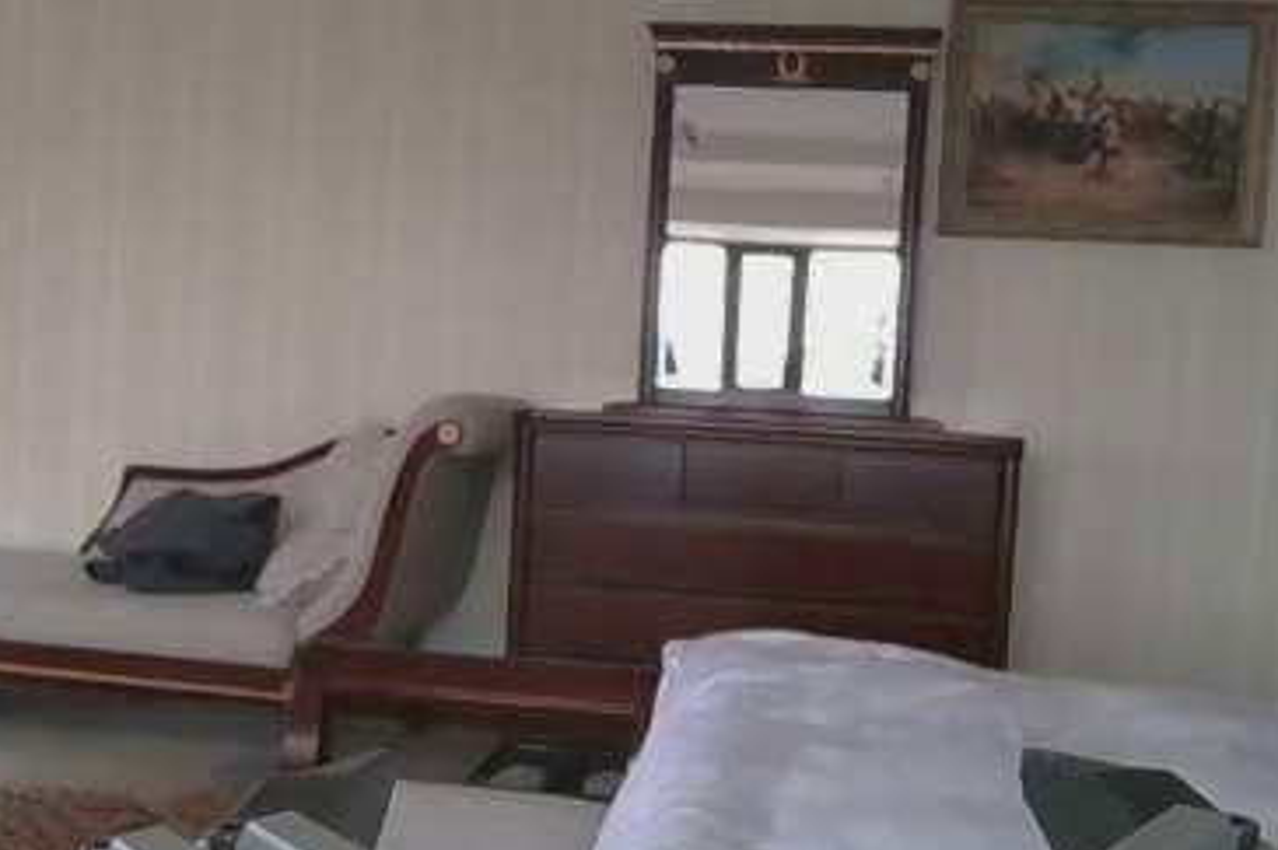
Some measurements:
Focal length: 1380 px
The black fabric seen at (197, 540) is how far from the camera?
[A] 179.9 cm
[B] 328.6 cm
[B]
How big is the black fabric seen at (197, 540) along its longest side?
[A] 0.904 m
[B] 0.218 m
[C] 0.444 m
[C]
